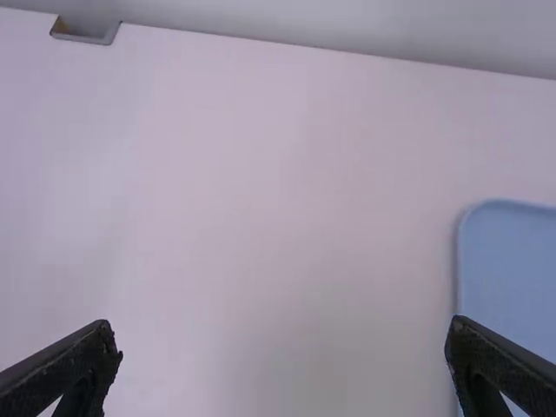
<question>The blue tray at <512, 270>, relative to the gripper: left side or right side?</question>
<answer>right</answer>
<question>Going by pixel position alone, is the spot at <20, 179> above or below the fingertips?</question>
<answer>above</answer>
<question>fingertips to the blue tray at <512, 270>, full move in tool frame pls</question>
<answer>right 169 mm, down 73 mm and forward 134 mm</answer>
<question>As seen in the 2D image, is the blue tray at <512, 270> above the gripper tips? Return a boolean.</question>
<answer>true</answer>
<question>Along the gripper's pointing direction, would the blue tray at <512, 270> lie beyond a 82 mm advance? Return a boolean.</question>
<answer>true</answer>
